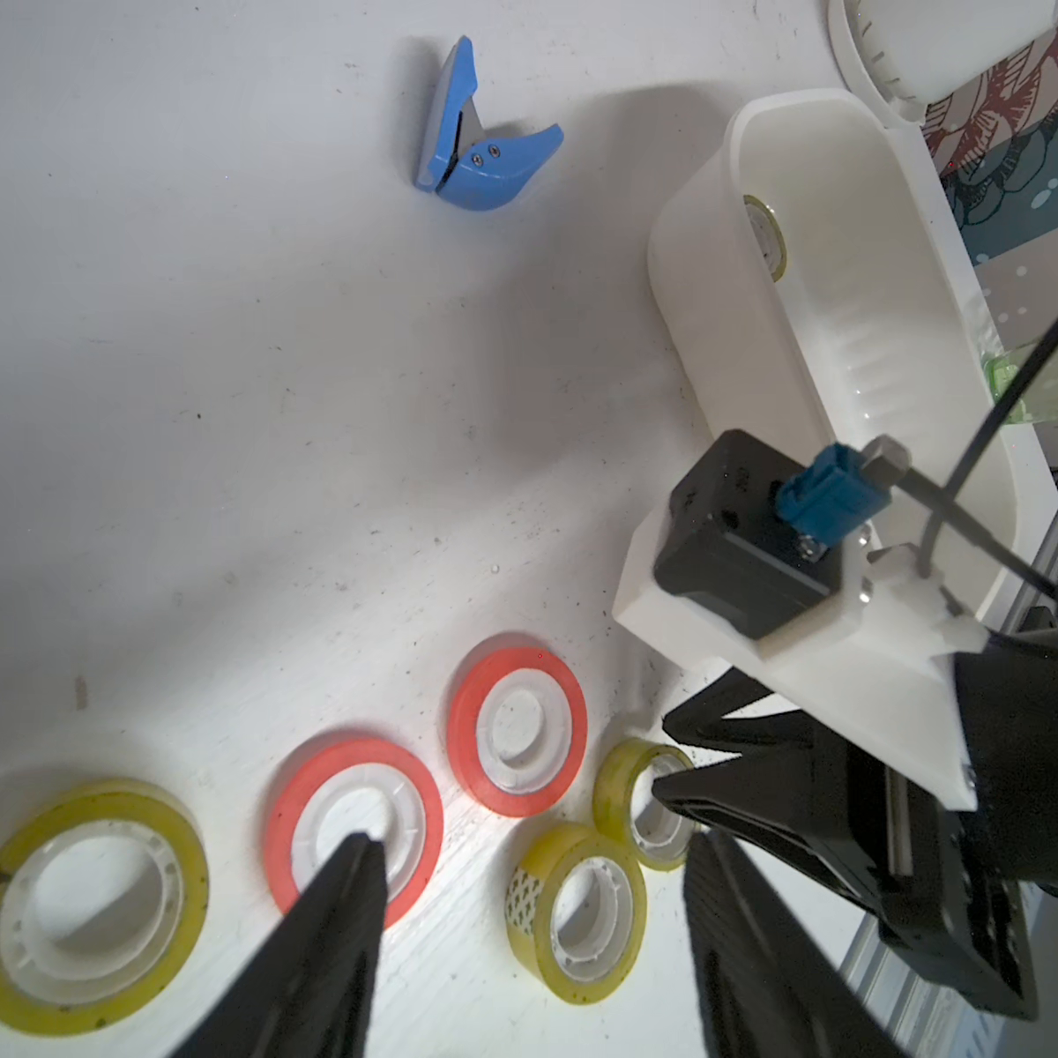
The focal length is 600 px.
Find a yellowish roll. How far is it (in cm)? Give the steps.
Pixel: (53, 986)
Edge pixels: (18, 832), (157, 993)
Size in pixels = √((157 − 18)² + (993 − 832)²) = 213 px
True size ≈ 4.8 cm
Distance from the camera = focal length × true size ÷ size in pixels = 600 × 4.8 ÷ 213 = 13.5 cm
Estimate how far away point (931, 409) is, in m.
0.348
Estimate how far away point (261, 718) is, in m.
0.174
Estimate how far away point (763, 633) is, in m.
0.132
